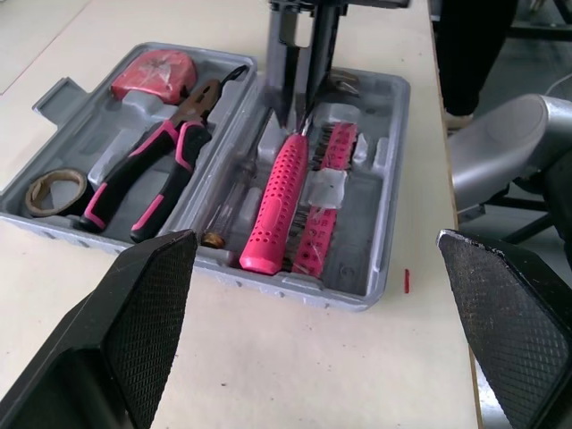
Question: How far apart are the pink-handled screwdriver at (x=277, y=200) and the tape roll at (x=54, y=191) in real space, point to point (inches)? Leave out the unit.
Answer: 6.2

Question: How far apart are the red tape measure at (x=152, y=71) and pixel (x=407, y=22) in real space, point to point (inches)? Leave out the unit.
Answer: 10.7

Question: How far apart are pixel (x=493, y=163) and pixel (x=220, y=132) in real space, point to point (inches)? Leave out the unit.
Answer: 11.9

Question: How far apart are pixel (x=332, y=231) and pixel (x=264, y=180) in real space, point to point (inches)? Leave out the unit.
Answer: 2.5

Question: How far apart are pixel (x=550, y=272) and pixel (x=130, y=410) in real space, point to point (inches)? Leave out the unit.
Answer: 3.3

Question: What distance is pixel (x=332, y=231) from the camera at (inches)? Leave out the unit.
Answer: 8.4

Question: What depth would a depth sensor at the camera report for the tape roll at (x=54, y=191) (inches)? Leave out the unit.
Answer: 9.6

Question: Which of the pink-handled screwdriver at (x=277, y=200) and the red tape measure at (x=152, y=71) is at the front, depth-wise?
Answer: pink-handled screwdriver

